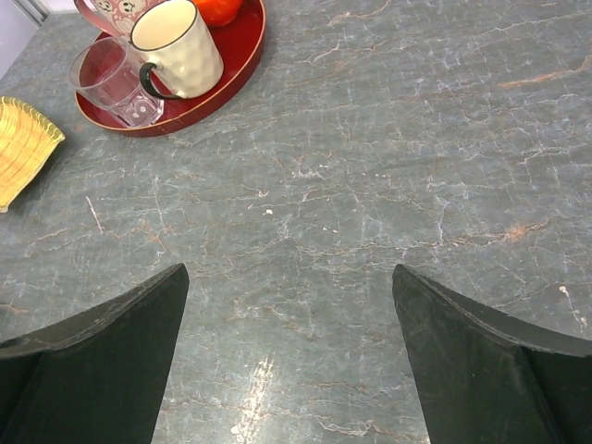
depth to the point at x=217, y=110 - 47 centimeters
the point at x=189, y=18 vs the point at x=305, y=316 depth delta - 10 centimeters
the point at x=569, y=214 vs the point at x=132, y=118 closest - The point at x=569, y=214
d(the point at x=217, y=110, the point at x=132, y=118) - 11 centimeters
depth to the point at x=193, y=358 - 33 centimeters
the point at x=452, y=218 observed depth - 33 centimeters
